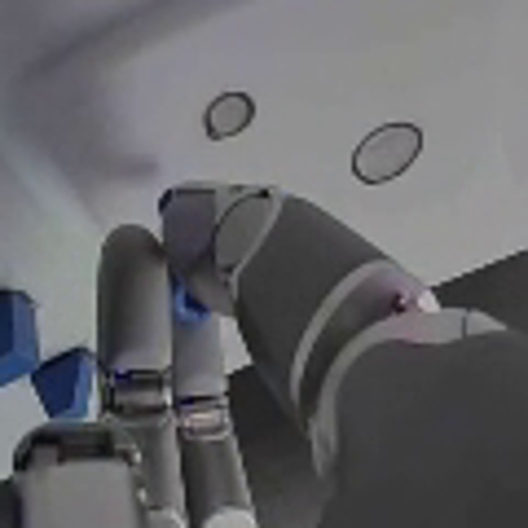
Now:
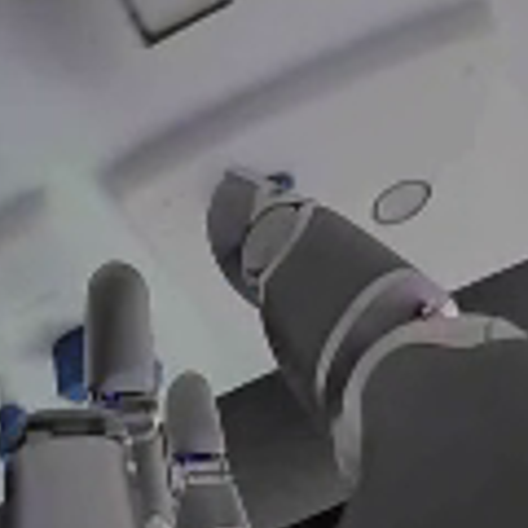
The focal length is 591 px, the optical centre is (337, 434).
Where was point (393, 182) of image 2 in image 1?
[379, 124]
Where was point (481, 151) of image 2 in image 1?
[484, 99]
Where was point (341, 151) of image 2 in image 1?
[317, 76]
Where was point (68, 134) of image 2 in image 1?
out of view
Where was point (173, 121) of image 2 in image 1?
[102, 11]
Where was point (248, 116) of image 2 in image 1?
[199, 9]
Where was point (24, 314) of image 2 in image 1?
out of view
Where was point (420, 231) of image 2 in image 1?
[404, 200]
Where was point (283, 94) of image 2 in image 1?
out of view
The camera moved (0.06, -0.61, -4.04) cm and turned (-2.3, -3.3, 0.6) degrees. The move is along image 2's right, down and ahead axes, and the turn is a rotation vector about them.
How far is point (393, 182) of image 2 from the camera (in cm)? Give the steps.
In image 1: (379, 124)
Lens distortion: too large to triangulate
Depth by eye ~ 18.7 cm
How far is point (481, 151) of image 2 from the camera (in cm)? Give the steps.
In image 1: (484, 99)
Lens distortion: too large to triangulate
Depth by eye ~ 19.3 cm
